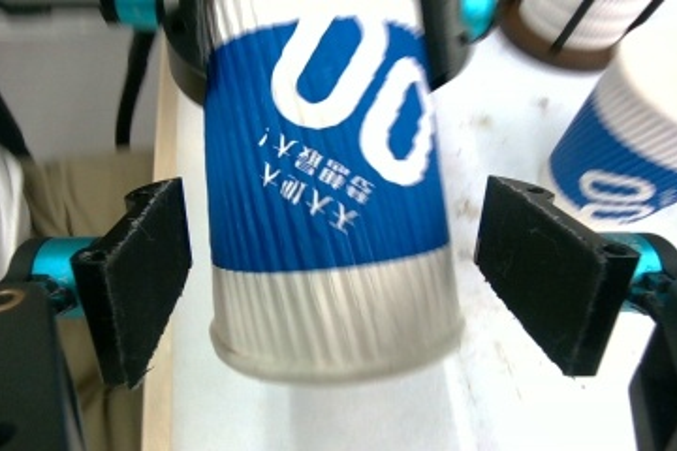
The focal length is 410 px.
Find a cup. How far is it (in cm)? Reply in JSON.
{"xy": [623, 164], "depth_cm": 19.3}
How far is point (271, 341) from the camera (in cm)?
9.5
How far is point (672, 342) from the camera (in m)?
0.062
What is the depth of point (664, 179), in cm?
18.7
